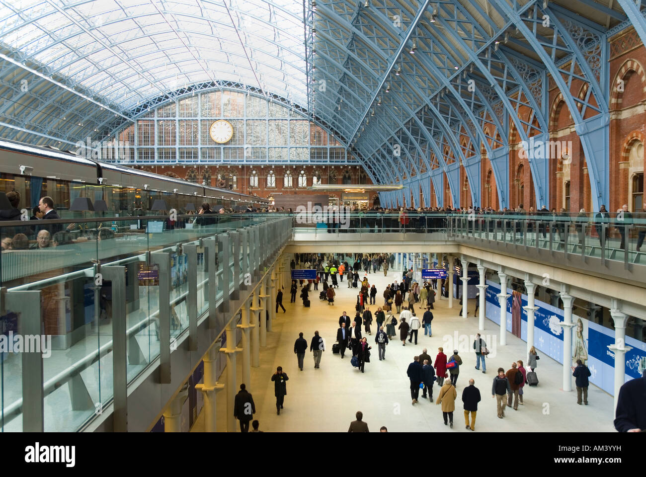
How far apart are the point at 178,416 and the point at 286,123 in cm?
6541

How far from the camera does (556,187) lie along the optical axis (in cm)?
2436

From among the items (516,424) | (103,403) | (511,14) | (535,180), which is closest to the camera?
(103,403)

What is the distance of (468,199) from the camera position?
126 feet

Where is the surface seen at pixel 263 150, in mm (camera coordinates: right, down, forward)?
(-8018, -11745, 70500)

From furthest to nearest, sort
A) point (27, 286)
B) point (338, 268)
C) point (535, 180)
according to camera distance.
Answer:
point (338, 268), point (535, 180), point (27, 286)

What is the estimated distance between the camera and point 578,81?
2127cm

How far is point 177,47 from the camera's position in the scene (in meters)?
56.8

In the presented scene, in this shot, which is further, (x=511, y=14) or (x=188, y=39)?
(x=188, y=39)

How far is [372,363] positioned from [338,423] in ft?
19.0

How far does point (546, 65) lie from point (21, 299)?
20529 millimetres

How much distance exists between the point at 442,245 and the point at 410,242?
6.06ft

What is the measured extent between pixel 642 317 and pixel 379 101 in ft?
101

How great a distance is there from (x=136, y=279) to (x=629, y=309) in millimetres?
11344

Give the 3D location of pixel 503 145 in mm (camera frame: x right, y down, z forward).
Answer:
(10197, -5231, 29719)

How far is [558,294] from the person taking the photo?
1825 cm

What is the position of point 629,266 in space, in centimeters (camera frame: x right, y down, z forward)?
(632, 58, 1084)

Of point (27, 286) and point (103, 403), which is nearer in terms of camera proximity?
point (27, 286)

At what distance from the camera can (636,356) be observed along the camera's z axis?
13344mm

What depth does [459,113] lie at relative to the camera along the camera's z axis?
3312 cm

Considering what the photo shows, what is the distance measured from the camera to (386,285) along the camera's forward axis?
37.3 m

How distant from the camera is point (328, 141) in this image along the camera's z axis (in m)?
70.6

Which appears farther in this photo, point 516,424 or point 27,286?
point 516,424
